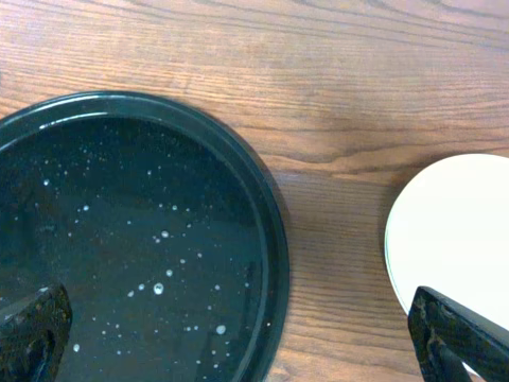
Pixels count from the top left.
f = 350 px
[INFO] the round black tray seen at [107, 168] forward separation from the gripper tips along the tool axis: 24.7 cm
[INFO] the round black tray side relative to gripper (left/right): left
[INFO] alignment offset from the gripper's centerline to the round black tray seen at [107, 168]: left by 12.9 cm / down by 5.1 cm
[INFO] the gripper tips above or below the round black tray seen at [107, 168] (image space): below
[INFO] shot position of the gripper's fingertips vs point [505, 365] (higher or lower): higher
